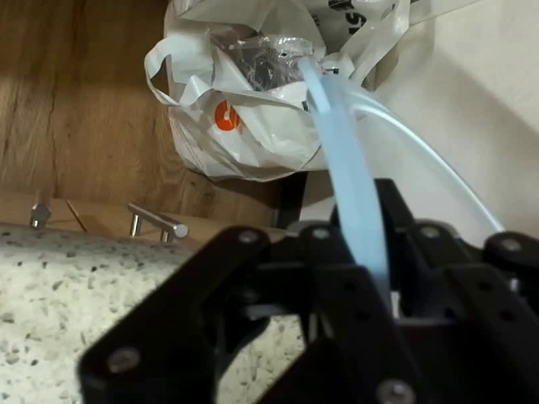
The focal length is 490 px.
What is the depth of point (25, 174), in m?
0.91
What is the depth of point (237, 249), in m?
0.12
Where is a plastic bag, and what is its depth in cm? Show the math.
Pixel: (238, 21)
Edges: (157, 98), (407, 28)
Span in the image = sqrt((407 - 157)^2 + (98 - 28)^2) = 260 px
Actual span: about 37.8 cm
Depth = focal length * actual span / span in the image = 490 * 37.8 / 260 = 71.2 cm
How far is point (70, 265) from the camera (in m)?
0.16
